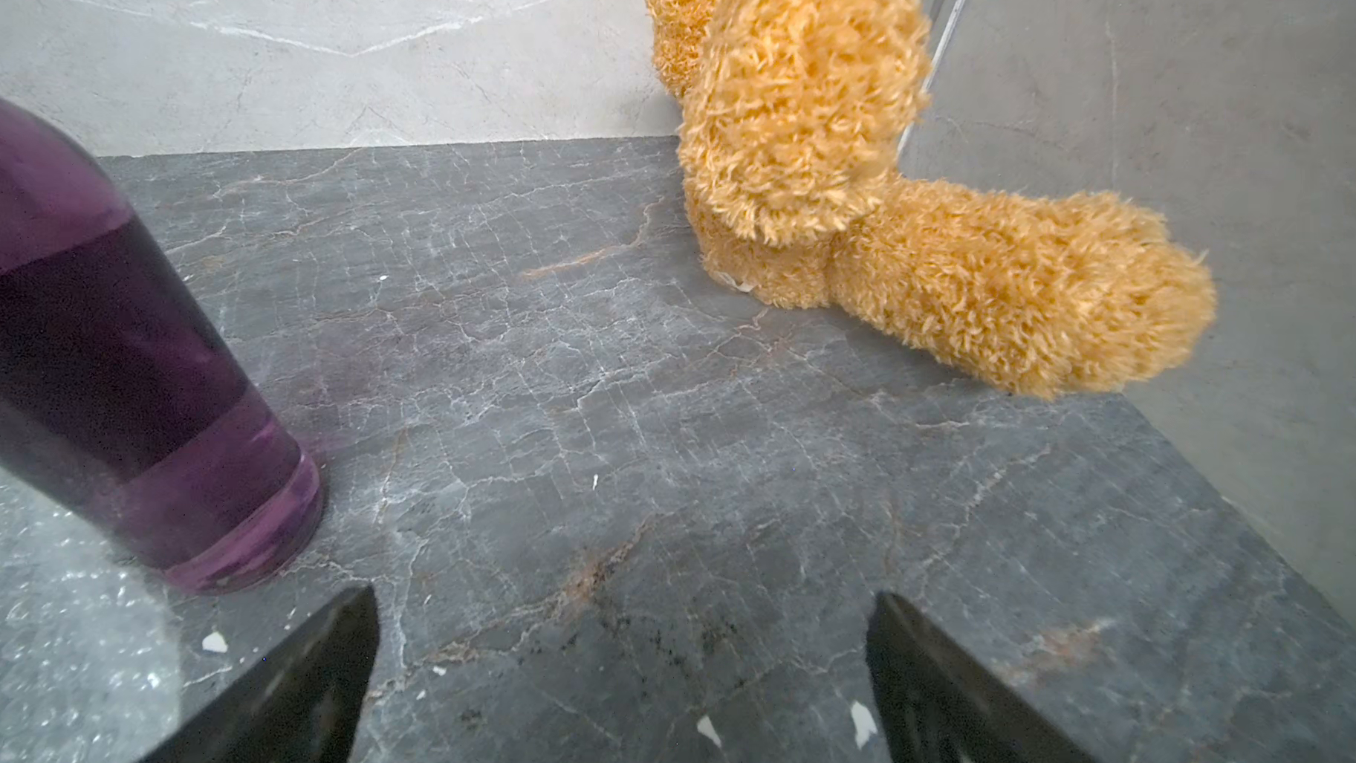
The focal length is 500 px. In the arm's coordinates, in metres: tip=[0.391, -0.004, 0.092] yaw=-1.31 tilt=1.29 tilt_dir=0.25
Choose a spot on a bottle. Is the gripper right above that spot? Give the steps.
Bottle: pixel (93, 346)
Going straight down, the gripper lands at: (627, 725)
Gap right in the picture ~ -0.122 m
Gap up in the picture ~ 0.043 m
Picture right, in the arm's axes = (cos(yaw), sin(yaw)) = (cos(-1.31), sin(-1.31)) = (0.258, -0.966)
Picture up, in the arm's axes = (-sin(yaw), cos(yaw)) = (0.966, 0.258)
Move = gap right * picture right + gap up * picture up = -0.122 * (0.258, -0.966) + 0.043 * (0.966, 0.258) = (0.010, 0.129) m
Target = tip + move = (0.391, -0.004) + (0.010, 0.129) = (0.401, 0.125) m
Distance to move = sqrt(0.010**2 + 0.129**2) = 0.129 m
Lined up (within 0.02 m)? 0.129 >= 0.02, so no
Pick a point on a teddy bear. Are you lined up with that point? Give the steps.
Teddy bear: pixel (867, 176)
Going straight down, the gripper lands at: (627, 725)
Gap right in the picture ~ 0.063 m
Gap up in the picture ~ 0.092 m
Picture right, in the arm's axes = (cos(yaw), sin(yaw)) = (cos(-1.31), sin(-1.31)) = (0.258, -0.966)
Picture up, in the arm's axes = (-sin(yaw), cos(yaw)) = (0.966, 0.258)
Move = gap right * picture right + gap up * picture up = 0.063 * (0.258, -0.966) + 0.092 * (0.966, 0.258) = (0.105, -0.037) m
Target = tip + move = (0.391, -0.004) + (0.105, -0.037) = (0.496, -0.041) m
Distance to move = sqrt(0.105**2 + (-0.037)**2) = 0.111 m
Lined up (within 0.02 m)? 0.111 >= 0.02, so no
